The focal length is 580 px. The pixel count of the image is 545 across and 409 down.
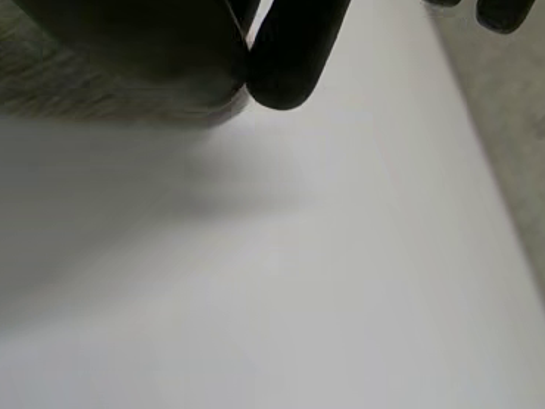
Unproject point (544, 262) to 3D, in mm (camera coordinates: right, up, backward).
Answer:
(298, -63, -640)

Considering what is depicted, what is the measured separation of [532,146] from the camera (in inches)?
25.08

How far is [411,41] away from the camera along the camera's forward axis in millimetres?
602

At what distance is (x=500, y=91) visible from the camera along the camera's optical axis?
0.651 m

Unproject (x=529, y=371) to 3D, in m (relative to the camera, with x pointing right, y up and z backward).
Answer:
(0.244, -0.158, -0.563)

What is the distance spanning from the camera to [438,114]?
593mm

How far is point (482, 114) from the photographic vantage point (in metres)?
0.664

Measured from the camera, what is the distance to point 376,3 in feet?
1.835

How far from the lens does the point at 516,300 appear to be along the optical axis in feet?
1.931

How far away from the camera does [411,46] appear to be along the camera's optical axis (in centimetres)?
59.7

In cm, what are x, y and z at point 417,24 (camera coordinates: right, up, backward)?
(16.3, 20.3, -63.6)

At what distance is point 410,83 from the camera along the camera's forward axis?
22.16 inches
